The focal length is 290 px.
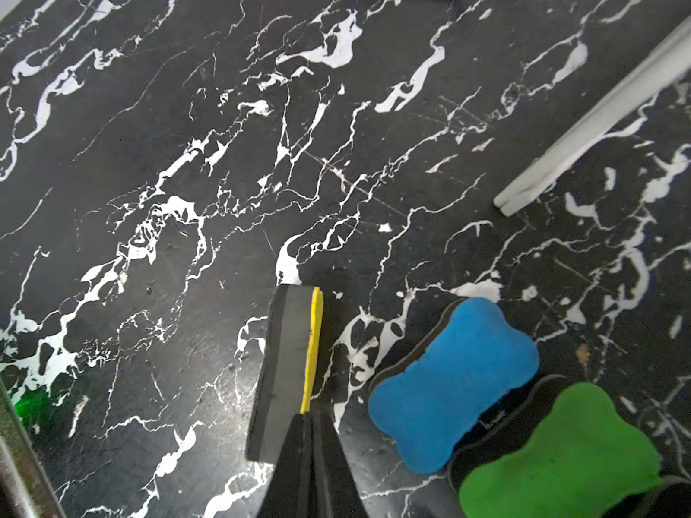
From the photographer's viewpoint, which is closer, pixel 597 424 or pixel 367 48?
pixel 597 424

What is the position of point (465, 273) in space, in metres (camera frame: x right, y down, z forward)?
(0.060, 0.007, 0.156)

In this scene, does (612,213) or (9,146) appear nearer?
(612,213)

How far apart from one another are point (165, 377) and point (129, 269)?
6.5 cm

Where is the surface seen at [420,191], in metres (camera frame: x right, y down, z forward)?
(0.040, -0.034, 0.165)

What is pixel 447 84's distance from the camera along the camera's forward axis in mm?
177

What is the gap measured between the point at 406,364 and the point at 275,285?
0.077m

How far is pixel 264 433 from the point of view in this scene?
0.134 metres

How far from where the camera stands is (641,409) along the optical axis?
0.467 feet

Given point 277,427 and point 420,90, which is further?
point 420,90

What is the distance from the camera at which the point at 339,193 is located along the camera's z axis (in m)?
0.167

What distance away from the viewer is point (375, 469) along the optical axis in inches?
5.51

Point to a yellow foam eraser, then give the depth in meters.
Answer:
(292, 358), 0.140 meters

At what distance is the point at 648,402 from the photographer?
0.468 ft

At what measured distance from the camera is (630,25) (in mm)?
177

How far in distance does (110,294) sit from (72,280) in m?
0.030

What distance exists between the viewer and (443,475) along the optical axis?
0.139 metres

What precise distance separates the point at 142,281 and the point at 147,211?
4.2 cm

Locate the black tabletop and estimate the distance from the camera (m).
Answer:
[136,179], 0.175 m
